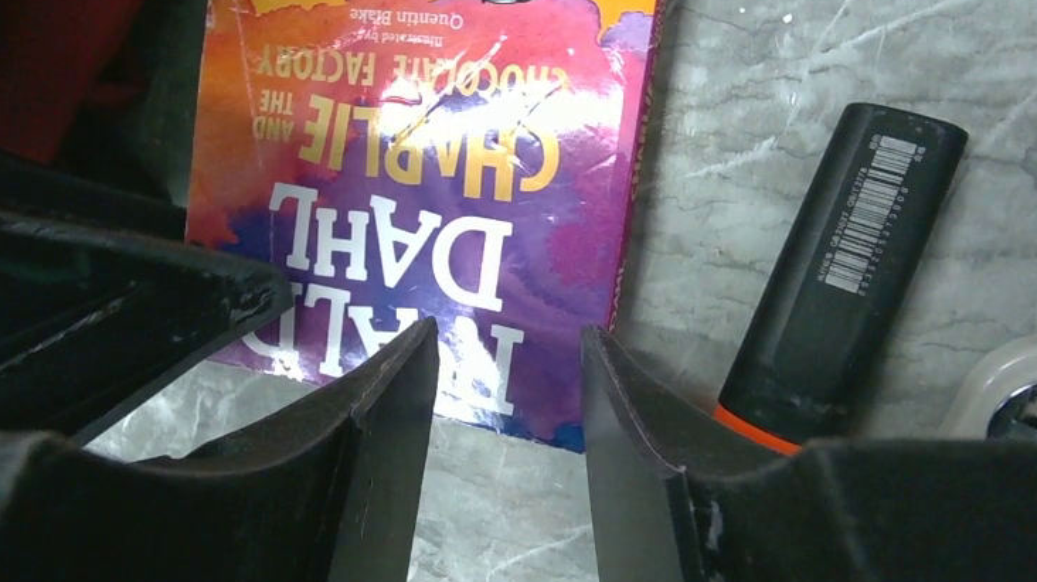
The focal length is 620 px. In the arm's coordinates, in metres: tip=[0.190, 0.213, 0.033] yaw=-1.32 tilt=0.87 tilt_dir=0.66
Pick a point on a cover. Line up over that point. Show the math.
Cover: at (428, 67)
Where the gripper would land: (523, 329)
Offset right in the image ≈ -0.026 m
Offset up in the image ≈ 0.068 m
Image right, in the arm's axes = (cos(yaw), sin(yaw)) = (cos(-1.32), sin(-1.32)) = (0.248, -0.969)
Image up, in the arm's axes = (-sin(yaw), cos(yaw)) = (0.969, 0.248)
Move = offset right × image right + offset up × image up = -0.026 × (0.248, -0.969) + 0.068 × (0.969, 0.248) = (0.059, 0.042) m
Goal = tip + move = (0.190, 0.213) + (0.059, 0.042) = (0.249, 0.255) m
Length of the move = √(0.059² + 0.042²) = 0.072 m
Lined up to begin with (within 0.02 m)? 0.072 ≥ 0.02, so no
